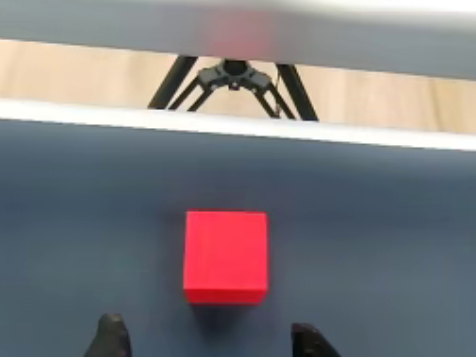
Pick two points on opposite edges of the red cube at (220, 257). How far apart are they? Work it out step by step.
Actual size ≈ 3.0 cm
Edge pixels: (186, 257), (267, 257)
Apparent size = 267 - 186 = 81 px
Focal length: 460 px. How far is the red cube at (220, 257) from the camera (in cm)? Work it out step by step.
Distance = focal length × actual size / apparent size = 460 × 3.0 / 81 = 17.0 cm
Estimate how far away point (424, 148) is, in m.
0.23
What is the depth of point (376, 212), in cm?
22.0
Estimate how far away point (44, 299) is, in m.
0.20
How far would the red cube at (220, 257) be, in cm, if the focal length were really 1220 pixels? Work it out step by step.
Distance = focal length × actual size / apparent size = 1220 × 3.0 / 81 = 45.2 cm
